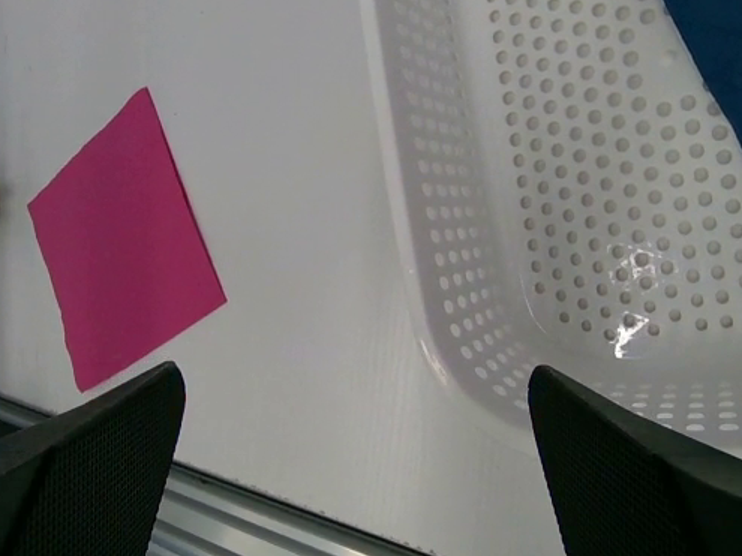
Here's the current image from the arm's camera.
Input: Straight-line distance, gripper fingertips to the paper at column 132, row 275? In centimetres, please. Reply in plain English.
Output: The gap from the gripper tips to the paper at column 132, row 275 is around 40.5 cm.
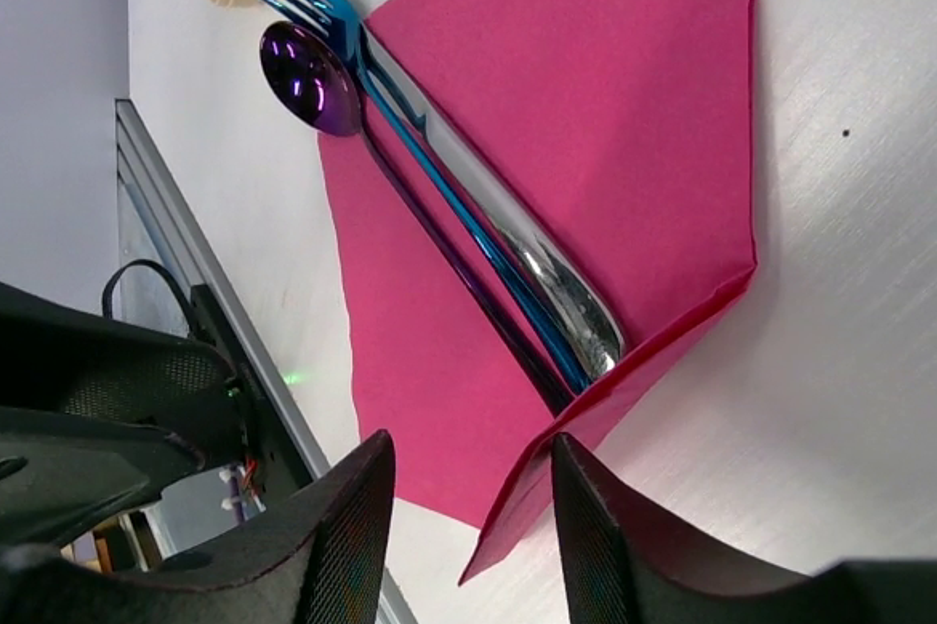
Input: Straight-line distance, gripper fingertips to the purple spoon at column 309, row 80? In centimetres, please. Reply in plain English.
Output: The gap from the gripper tips to the purple spoon at column 309, row 80 is around 17.4 cm.
